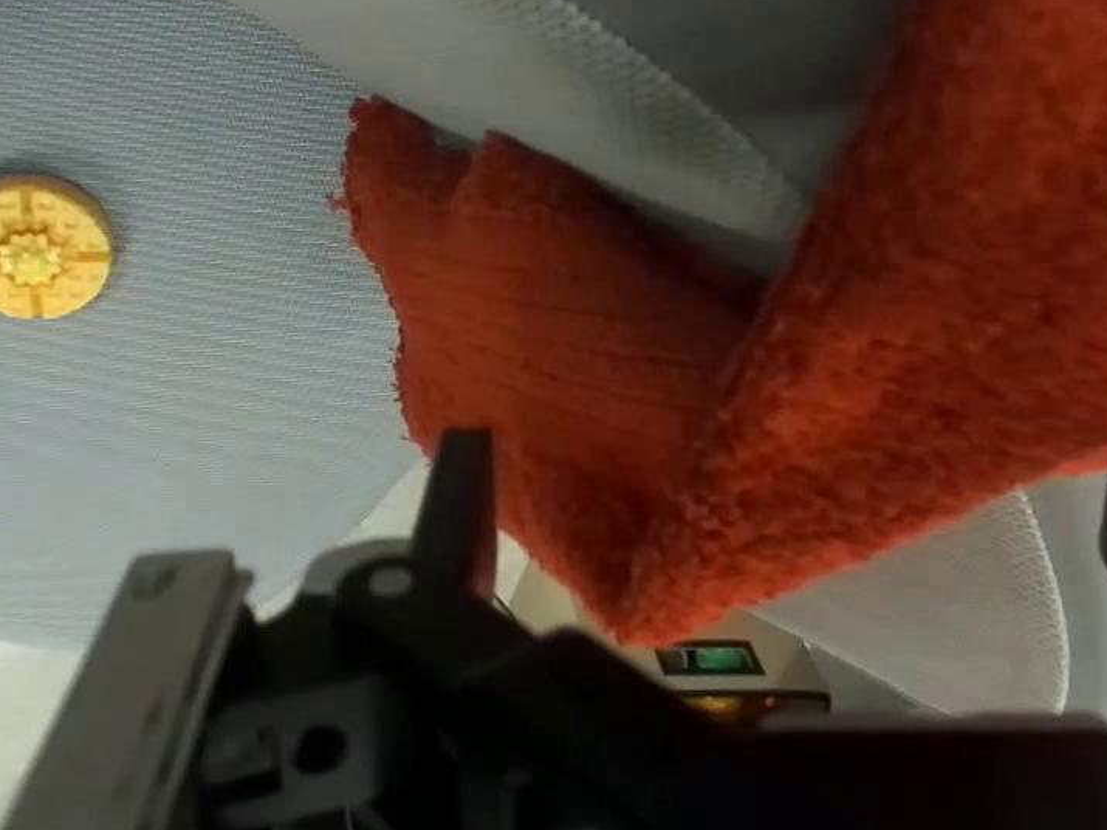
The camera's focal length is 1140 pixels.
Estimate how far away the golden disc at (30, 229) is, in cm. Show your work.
True span ≈ 7.7 cm
Edges: (30, 175), (30, 318)
Apparent span = 318 − 175 = 143 px
Depth = focal length × true span ÷ apparent span = 1140 × 7.7 ÷ 143 = 61.4 cm
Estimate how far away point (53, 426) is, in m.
0.65
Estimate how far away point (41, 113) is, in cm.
55.1
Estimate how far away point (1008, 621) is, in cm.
26.7
